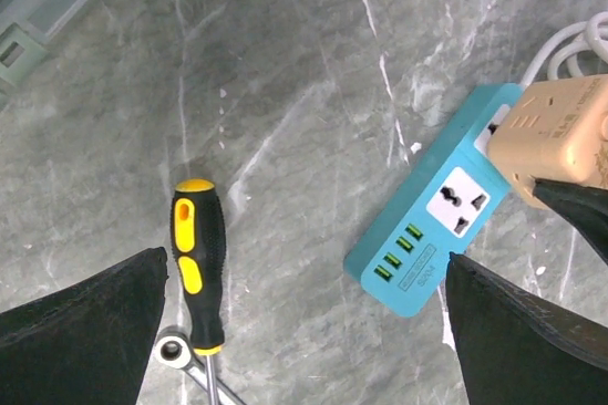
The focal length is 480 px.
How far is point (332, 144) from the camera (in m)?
0.301
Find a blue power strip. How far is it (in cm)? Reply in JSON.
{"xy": [454, 189], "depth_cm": 29.5}
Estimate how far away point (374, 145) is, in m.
0.308
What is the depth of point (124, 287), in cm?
11.8
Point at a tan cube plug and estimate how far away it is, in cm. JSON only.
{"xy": [578, 134], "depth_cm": 22.2}
